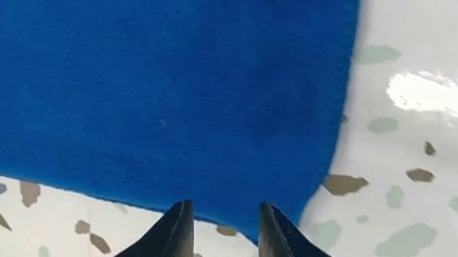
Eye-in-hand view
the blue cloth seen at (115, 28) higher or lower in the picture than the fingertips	higher
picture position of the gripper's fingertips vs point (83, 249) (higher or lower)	higher
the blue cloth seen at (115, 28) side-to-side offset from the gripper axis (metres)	left by 0.045
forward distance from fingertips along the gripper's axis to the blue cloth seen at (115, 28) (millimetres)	82
